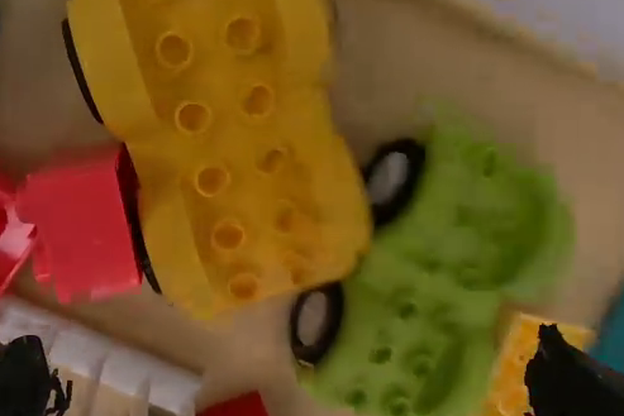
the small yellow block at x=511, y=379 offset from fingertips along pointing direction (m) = 0.056
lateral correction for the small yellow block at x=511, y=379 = right
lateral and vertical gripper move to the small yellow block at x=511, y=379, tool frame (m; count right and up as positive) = [0.080, -0.064]
